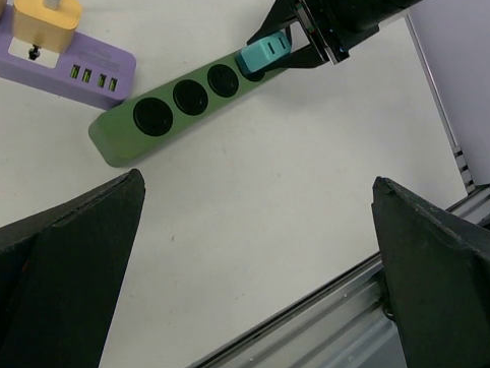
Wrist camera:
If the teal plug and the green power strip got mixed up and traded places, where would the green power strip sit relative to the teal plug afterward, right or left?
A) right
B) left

A

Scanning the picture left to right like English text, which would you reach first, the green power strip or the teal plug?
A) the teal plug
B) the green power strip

B

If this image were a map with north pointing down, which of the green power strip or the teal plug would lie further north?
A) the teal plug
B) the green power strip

B

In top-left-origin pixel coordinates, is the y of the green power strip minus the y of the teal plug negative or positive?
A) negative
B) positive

B

